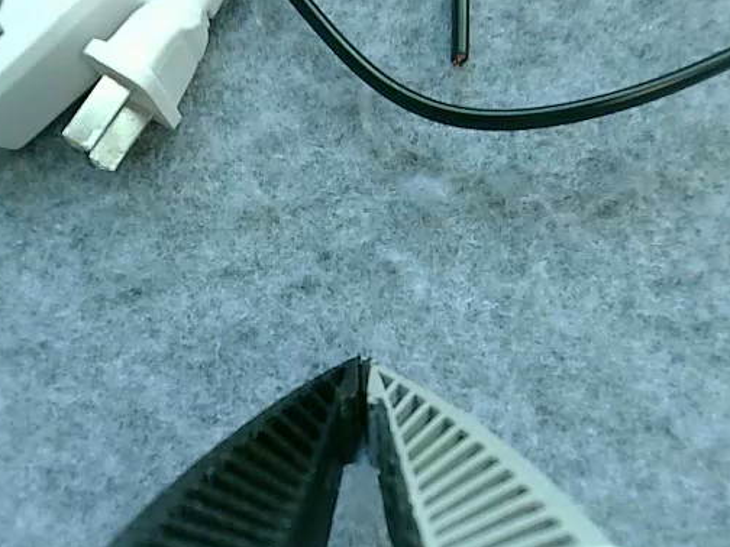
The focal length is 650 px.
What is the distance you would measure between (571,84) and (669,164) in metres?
0.026

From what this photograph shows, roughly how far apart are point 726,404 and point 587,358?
0.028 meters

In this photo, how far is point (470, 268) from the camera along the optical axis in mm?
134

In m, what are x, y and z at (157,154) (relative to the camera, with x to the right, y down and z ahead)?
(-0.045, -0.026, 0.144)

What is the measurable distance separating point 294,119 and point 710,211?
8.8 centimetres

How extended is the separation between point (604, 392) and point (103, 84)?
0.114 m

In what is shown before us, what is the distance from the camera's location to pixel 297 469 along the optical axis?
0.098 meters

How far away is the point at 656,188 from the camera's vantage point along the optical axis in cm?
13.1

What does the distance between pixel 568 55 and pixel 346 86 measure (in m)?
0.047

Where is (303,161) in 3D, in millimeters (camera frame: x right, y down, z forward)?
(-13, -24, 140)

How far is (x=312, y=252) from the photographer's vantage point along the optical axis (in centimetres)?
13.8

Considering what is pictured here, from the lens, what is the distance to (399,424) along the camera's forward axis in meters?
0.105

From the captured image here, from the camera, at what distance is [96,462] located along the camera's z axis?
13.8 centimetres

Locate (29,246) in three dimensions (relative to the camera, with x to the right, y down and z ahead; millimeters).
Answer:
(-72, -6, 145)

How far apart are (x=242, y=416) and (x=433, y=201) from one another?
0.195 ft

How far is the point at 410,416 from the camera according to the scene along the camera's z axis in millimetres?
107

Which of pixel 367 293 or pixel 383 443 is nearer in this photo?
pixel 383 443

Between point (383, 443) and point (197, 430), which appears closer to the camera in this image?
point (383, 443)

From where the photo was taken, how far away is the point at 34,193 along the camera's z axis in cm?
14.6

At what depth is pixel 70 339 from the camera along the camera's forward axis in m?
0.142
